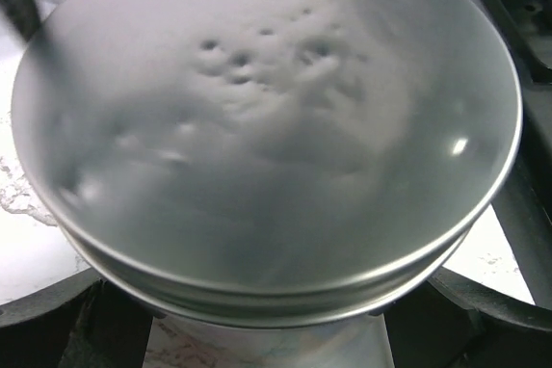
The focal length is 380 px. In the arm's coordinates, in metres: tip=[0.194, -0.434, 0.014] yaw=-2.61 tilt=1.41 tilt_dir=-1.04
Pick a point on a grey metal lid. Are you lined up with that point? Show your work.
Grey metal lid: at (269, 128)
Spot straight below the gripper: (270, 245)
Gap right in the image ≈ 0.004 m
Gap up in the image ≈ -0.019 m, after correcting for the viewing angle (in raw pixels, the point is above the landing spot)
Image right, in the arm's axes = (cos(yaw), sin(yaw)) = (cos(-2.61), sin(-2.61)) = (-0.862, -0.507)
Image up, in the arm's axes = (-sin(yaw), cos(yaw)) = (0.507, -0.862)
Move = gap right × image right + gap up × image up = 0.004 × (-0.862, -0.507) + (-0.019) × (0.507, -0.862) = (-0.013, 0.014) m
Goal = tip + move = (0.194, -0.434) + (-0.013, 0.014) = (0.181, -0.420) m
Length of the move = √((-0.013)² + 0.014²) = 0.019 m
Lined up (within 0.02 m)? 0.019 < 0.02, so yes
